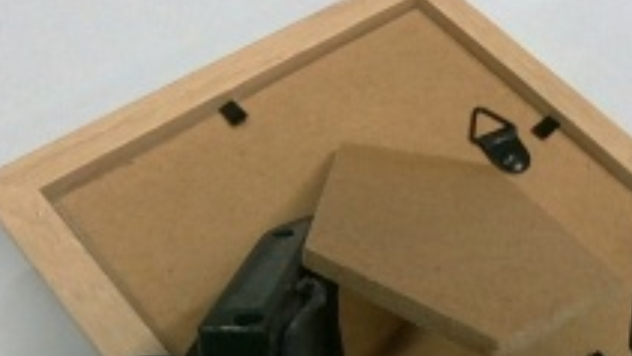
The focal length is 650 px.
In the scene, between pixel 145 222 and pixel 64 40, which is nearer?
pixel 145 222

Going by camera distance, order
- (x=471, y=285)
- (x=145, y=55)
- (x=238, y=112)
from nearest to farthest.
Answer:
(x=471, y=285), (x=238, y=112), (x=145, y=55)

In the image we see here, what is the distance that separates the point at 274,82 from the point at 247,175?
0.089 ft

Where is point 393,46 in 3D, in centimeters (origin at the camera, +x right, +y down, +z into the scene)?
(2.0, -3.3, 16.7)

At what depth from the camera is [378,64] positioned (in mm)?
163

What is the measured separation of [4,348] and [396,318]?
8.7 centimetres

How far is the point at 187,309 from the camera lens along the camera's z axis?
0.413ft

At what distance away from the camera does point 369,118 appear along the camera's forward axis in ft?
0.50

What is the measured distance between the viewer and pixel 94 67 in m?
0.20

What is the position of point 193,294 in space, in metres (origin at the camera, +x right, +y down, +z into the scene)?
(-0.023, 0.022, 0.127)

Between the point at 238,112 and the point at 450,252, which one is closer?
the point at 450,252

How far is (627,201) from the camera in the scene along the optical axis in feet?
0.46

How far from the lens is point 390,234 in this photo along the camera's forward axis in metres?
0.09

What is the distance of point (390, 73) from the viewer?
0.16m

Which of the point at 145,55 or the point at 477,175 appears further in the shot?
the point at 145,55

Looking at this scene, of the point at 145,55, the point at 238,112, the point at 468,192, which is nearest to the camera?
the point at 468,192

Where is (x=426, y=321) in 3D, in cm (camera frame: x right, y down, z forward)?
(1.3, 1.7, 7.6)

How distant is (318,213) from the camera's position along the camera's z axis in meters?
0.10

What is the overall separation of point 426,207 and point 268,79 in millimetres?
65

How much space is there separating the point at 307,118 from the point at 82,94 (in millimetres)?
72

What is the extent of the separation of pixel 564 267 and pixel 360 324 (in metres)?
0.04

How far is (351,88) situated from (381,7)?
0.03 m

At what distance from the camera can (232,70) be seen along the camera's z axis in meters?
0.16
